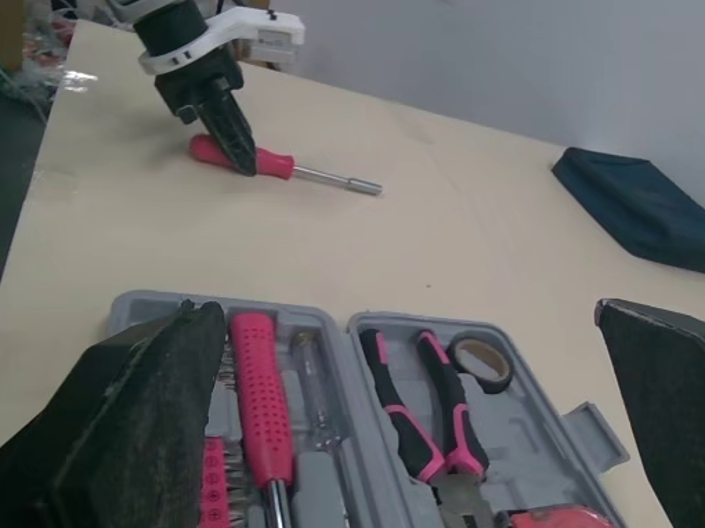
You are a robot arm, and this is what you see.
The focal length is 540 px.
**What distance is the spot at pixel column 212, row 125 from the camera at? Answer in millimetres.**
Somewhere near 430 millimetres.

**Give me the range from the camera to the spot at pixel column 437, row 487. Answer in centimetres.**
Estimated at 26.6 centimetres.

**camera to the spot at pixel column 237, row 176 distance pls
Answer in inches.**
It's roughly 18.1 inches from the lens.

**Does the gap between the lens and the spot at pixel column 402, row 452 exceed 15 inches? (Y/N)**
N

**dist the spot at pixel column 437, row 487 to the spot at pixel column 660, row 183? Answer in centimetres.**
Best guess: 74.1 centimetres.

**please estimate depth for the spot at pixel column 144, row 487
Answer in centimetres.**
About 6.5 centimetres from the camera.

